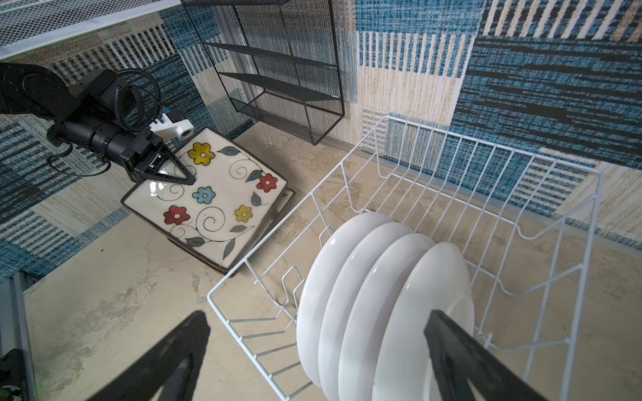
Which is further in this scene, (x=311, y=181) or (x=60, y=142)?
(x=311, y=181)

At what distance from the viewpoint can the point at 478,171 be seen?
0.456 m

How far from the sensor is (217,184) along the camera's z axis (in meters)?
0.443

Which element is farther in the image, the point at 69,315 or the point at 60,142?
the point at 69,315

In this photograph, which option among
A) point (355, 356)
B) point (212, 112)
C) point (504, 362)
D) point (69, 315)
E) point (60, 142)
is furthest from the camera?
point (212, 112)

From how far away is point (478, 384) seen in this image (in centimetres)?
6.5

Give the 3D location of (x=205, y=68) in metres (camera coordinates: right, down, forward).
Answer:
(-0.334, -0.363, 0.672)

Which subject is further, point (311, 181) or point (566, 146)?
point (311, 181)

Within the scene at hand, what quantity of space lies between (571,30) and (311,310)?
443 mm

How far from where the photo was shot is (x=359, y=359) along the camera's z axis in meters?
0.190

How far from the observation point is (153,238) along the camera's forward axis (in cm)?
52.5

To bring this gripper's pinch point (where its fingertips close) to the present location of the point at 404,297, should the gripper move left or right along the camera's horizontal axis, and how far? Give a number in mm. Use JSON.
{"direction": "right", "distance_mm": 73}

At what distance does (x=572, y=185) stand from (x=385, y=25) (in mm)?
408

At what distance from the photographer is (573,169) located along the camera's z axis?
0.360 metres

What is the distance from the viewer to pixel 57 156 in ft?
1.656

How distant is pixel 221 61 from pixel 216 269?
608 mm

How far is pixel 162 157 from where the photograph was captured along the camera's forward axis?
406mm

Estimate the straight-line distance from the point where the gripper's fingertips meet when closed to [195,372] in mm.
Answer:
48

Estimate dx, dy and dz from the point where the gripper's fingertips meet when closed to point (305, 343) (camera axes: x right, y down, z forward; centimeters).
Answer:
(-1.0, 7.8, 11.7)

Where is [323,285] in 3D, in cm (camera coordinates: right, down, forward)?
(0.6, 7.8, 21.3)

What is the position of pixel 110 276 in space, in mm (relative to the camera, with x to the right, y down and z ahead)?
(-437, 156, 475)

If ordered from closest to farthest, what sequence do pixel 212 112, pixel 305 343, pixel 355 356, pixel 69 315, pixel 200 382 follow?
pixel 355 356, pixel 305 343, pixel 200 382, pixel 69 315, pixel 212 112

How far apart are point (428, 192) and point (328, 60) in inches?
14.34

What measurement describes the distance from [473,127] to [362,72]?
24.8 centimetres

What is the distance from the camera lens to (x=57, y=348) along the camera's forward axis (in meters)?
0.396

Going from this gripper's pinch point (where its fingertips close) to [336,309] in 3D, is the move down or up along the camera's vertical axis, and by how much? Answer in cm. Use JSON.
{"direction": "down", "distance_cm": 4.4}

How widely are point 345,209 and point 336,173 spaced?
4.32 inches
